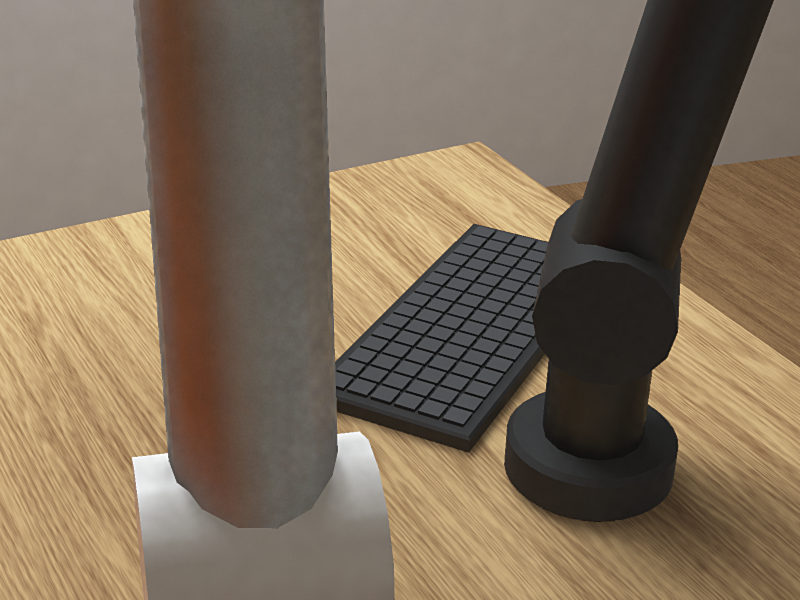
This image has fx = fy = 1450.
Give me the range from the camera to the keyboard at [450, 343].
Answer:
111 centimeters
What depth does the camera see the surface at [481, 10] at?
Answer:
293 centimeters
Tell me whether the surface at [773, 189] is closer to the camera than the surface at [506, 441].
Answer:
no
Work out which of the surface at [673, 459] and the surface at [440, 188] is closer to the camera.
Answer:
the surface at [673, 459]
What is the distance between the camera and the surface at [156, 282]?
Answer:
58 centimeters
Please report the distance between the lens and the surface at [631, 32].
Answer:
307 centimeters
